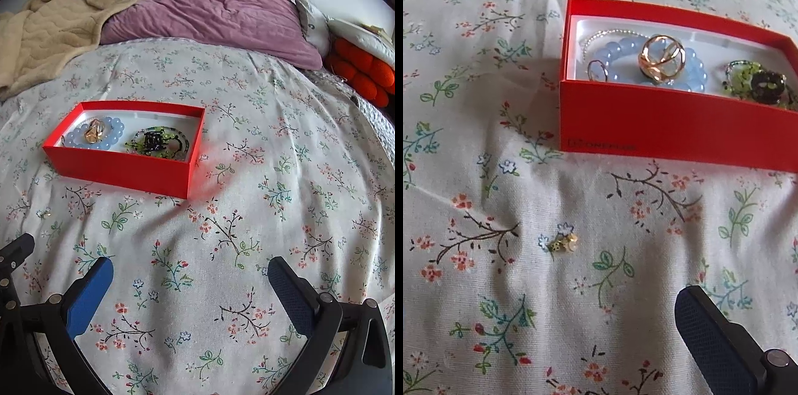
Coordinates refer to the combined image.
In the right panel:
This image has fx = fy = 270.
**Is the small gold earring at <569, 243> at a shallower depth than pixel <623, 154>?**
Yes.

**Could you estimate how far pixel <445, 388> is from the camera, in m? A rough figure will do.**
About 0.12 m.

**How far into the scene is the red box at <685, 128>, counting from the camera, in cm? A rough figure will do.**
About 17 cm.

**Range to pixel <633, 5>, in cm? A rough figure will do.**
About 20 cm.

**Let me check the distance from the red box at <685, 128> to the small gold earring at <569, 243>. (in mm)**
About 91 mm.

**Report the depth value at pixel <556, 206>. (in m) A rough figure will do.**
About 0.18 m.

